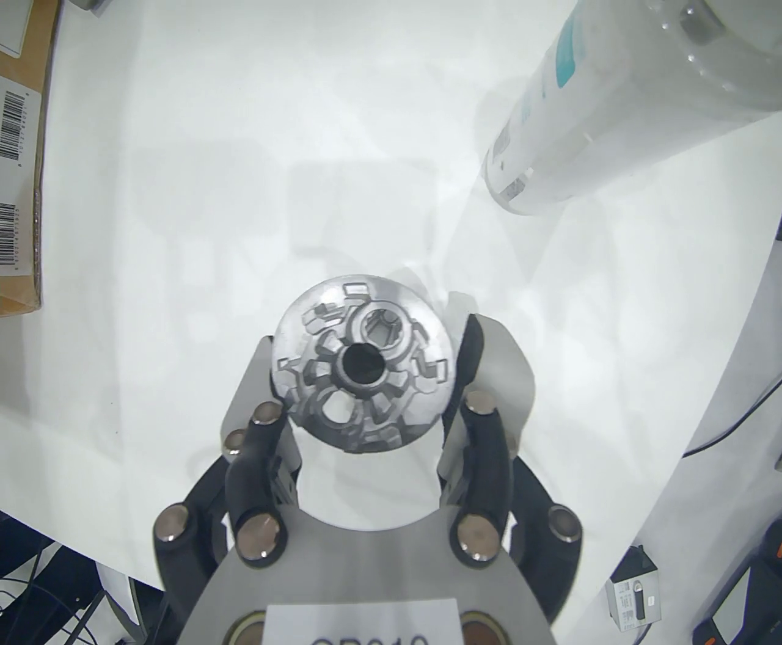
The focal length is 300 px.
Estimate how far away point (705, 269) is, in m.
0.12
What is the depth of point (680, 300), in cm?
12.2
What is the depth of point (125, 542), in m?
0.19
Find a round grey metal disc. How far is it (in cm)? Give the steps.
Pixel: (330, 375)
Endpoints: (272, 363), (454, 363)
Size in pixels = 454 - 272 = 182 px
Actual size: about 5.7 cm
Distance = focal length * actual size / size in pixels = 300 * 5.7 / 182 = 9.4 cm
